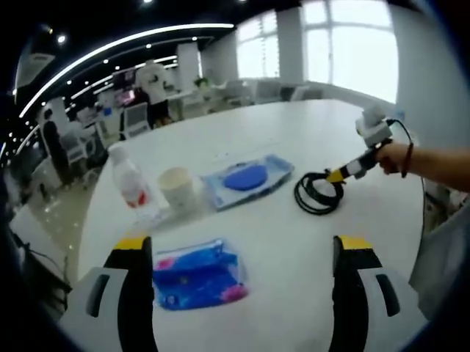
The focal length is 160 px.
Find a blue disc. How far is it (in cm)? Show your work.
Position in the image: (250, 177)
Opposite edges: (226, 187), (265, 171)
Span in the image = √((265 - 226)² + (187 - 171)²) = 42 px
Real span ≈ 10.4 cm
Depth = focal length · real span / span in the image = 160 · 10.4 / 42 = 39.6 cm
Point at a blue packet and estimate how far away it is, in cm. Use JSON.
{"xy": [201, 275], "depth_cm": 17.4}
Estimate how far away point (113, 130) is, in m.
3.302
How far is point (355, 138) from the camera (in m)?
0.568
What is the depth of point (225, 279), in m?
0.172
